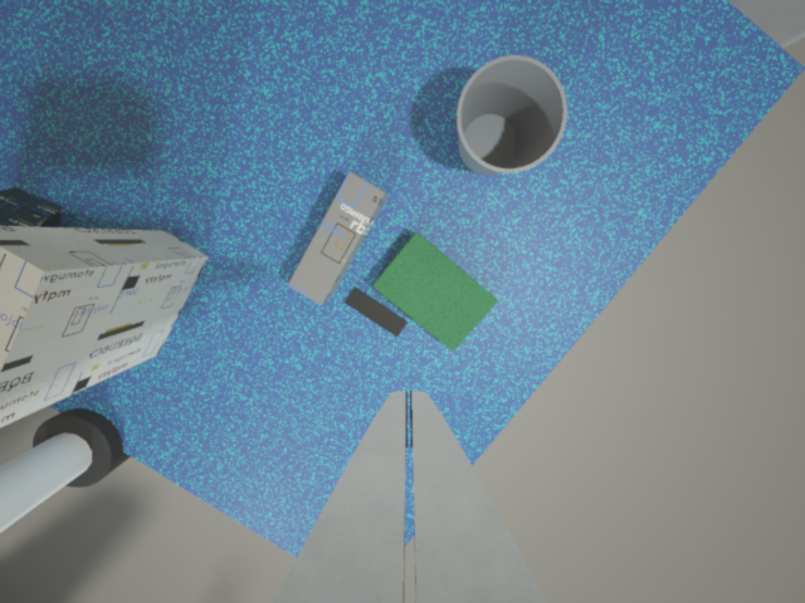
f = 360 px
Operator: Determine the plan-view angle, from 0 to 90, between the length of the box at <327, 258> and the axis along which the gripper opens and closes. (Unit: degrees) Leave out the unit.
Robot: 59
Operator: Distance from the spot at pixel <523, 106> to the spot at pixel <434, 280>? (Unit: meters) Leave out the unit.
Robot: 0.174
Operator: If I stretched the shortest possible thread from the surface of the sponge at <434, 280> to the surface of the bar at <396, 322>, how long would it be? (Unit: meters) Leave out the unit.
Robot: 0.010
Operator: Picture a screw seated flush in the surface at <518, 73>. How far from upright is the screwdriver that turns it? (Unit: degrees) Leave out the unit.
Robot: 81
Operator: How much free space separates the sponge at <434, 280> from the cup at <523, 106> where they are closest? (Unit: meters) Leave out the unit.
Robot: 0.077
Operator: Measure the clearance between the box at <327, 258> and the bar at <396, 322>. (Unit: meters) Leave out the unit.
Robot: 0.015
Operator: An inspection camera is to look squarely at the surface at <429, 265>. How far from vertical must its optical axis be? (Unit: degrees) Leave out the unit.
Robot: 0
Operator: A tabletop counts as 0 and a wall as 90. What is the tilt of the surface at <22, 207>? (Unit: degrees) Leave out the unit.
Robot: 90
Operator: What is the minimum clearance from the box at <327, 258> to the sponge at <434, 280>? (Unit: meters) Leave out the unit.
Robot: 0.032
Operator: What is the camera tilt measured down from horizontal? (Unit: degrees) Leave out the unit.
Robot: 80
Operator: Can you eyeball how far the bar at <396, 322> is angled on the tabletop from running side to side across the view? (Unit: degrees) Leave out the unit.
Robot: 34
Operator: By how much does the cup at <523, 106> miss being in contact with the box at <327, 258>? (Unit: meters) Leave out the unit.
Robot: 0.076
